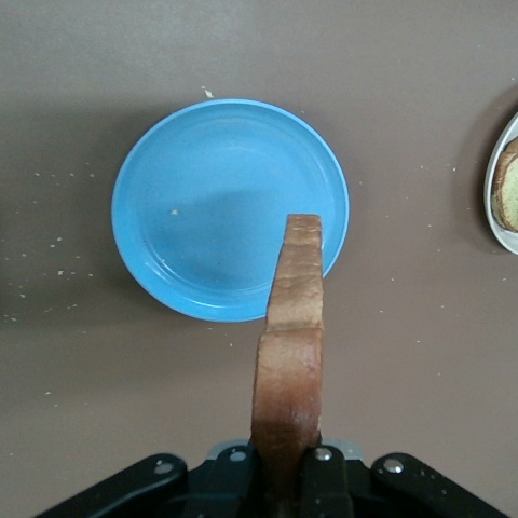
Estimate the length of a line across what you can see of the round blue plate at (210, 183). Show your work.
Physical size: about 19.2 cm
Opposite edges: (132, 272), (324, 143)
Apparent size = sqrt((324 - 132)^2 + (272 - 143)^2) = 231 px
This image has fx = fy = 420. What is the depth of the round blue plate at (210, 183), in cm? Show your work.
Distance = focal length * physical size / apparent size = 420 * 19.2 / 231 = 34.9 cm
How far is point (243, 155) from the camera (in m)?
0.35
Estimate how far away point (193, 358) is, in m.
0.43
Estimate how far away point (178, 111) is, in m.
0.30
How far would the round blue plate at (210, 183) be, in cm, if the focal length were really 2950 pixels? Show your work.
Distance = focal length * physical size / apparent size = 2950 * 19.2 / 231 = 245.2 cm
